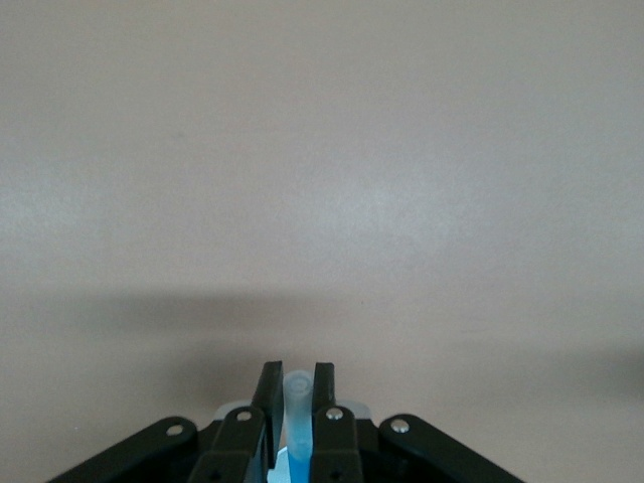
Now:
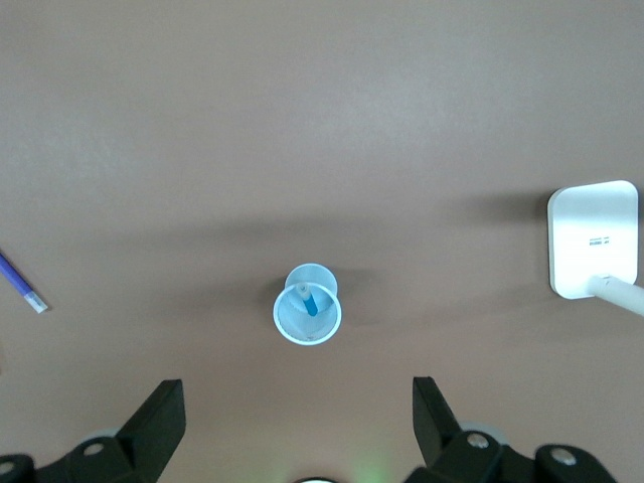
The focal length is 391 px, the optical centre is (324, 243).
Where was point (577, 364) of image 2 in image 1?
out of view
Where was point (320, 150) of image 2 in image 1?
[355, 233]
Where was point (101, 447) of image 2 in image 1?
on the gripper
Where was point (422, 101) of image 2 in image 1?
[536, 173]
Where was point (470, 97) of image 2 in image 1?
[615, 177]
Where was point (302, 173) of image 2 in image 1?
[317, 270]
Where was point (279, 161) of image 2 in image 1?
[278, 243]
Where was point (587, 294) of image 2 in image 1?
out of view
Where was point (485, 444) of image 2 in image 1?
on the gripper
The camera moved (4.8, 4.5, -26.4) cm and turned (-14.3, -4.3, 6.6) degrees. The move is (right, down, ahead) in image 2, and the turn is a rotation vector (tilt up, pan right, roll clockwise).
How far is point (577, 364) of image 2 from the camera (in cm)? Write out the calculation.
Same point in image 1: out of view, so can't triangulate
Depth ≈ 62.0 cm
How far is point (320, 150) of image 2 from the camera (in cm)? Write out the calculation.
Same point in image 1: (355, 233)
Lens distortion: small
Corrected for the turn = (355, 233) rotated by (14.3, 4.3, -6.6) degrees = (379, 127)
Shift in x = 379 - 320 = 59 px
Pixels from centre = 379 - 324 = 55 px
Depth = (focal length · move right - pixels from centre · move ahead) / shift = (391 · 4.8 - 55 · (-26.4)) / 59 = (1876.8 - (-1452)) / 59 = 3328.8 / 59 = 56.4 cm
